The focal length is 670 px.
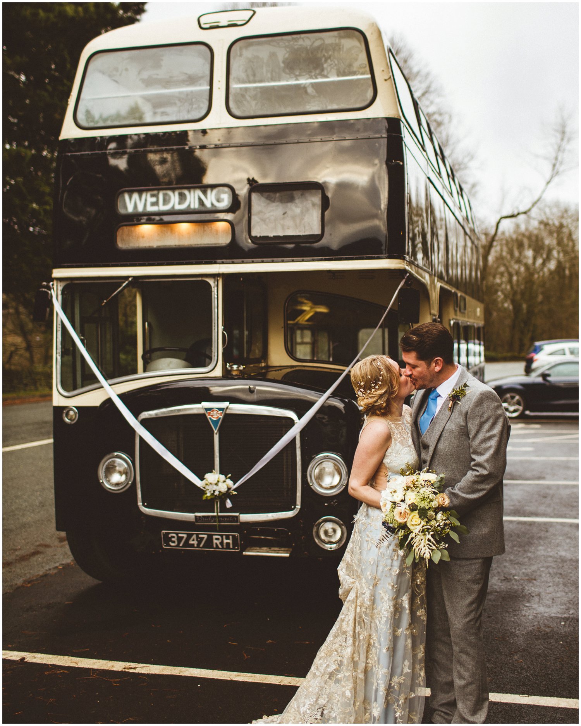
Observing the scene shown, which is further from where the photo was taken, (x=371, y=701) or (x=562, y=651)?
(x=562, y=651)

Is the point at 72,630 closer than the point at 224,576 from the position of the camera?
Yes

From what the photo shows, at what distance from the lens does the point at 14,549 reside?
6594mm

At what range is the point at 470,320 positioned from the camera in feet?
33.2

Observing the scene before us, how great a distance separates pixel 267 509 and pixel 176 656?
107 centimetres

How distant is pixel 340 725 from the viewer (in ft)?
10.2

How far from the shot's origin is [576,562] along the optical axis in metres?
6.16

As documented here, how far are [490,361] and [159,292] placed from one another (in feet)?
126

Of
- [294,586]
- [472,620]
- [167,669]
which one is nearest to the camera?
[472,620]

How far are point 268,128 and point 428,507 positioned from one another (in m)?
3.04

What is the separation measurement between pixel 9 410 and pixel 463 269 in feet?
48.1

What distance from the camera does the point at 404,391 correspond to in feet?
11.1

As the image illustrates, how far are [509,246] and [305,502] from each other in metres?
36.8

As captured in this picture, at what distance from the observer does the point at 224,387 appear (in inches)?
183

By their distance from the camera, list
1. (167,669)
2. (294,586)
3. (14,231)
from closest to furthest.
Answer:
(167,669)
(294,586)
(14,231)

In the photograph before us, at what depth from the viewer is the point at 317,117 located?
4.71 m

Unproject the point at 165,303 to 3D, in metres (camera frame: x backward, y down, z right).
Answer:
(-5.21, -0.46, -0.97)

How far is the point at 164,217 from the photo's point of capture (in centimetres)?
492

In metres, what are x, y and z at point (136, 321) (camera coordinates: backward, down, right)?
(-5.34, -0.33, -1.22)

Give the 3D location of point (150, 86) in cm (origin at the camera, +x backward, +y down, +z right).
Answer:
(-509, -209, -106)

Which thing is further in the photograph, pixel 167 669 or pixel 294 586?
pixel 294 586

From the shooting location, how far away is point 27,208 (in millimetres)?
17062

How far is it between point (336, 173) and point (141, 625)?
3.44 metres
